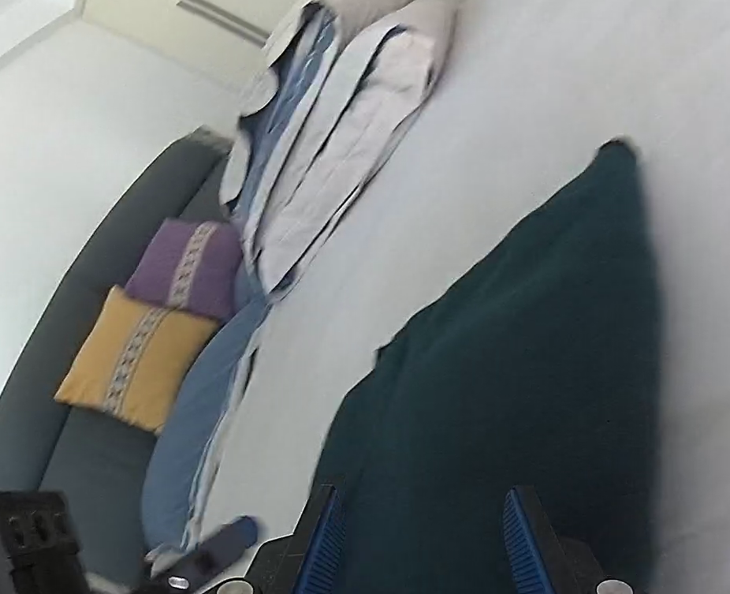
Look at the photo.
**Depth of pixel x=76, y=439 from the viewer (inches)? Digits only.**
55.1

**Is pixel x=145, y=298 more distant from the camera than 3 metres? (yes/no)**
No.

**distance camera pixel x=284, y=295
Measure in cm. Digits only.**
127.6

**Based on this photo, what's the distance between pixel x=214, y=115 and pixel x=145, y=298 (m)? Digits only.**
1.492

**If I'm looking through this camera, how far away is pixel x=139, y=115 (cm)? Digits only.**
244.9

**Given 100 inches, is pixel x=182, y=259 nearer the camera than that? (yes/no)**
Yes.

